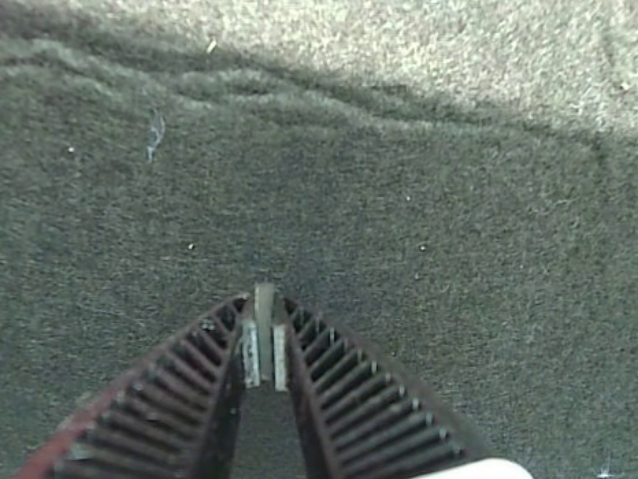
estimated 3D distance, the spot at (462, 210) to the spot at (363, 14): 5.6 cm
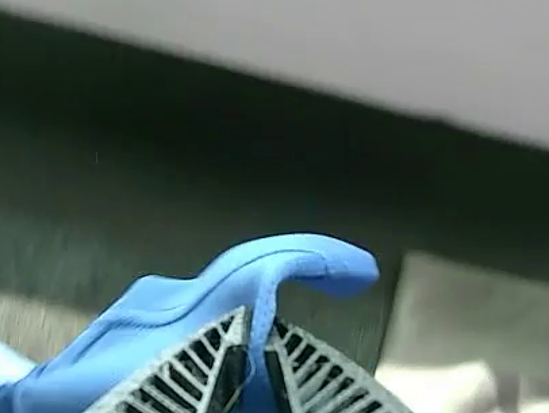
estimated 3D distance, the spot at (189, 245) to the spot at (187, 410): 34.9 cm
